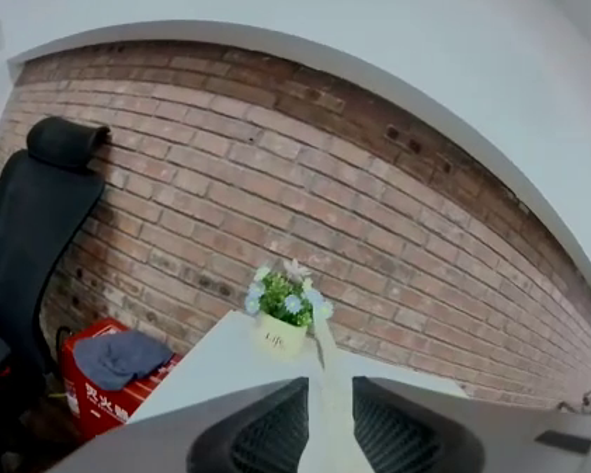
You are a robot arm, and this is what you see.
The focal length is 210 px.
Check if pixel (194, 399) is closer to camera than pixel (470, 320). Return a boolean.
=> True
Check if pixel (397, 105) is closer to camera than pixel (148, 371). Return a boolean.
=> False
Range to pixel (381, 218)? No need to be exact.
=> Approx. 56 cm
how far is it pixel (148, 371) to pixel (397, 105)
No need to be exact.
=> Approx. 99 cm
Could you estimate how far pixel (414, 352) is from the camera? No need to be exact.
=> Approx. 54 cm
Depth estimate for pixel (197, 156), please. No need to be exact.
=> Approx. 58 cm
